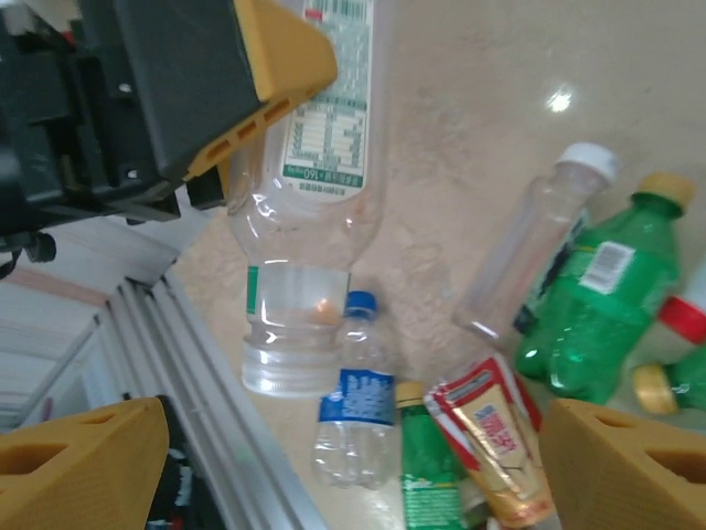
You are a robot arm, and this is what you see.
i need the depth for the blue label -> 337 mm.
Which of the two, the green bottle at pixel 611,287 or the blue cap, is further from the camera? -> The blue cap.
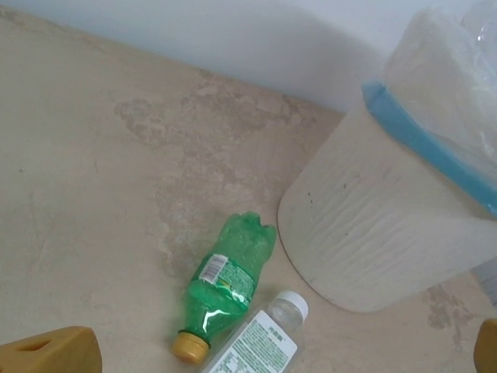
i need the depth for the green plastic bottle at pixel 222,286 -> 353 mm.
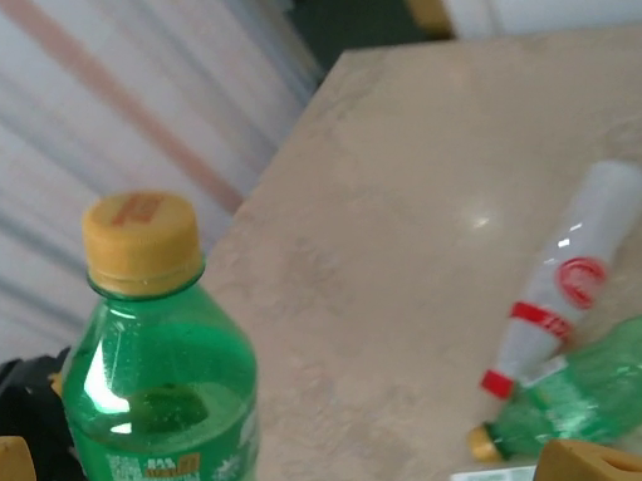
i need the depth for the green bottle at pixel 158,377 -> 140 mm.
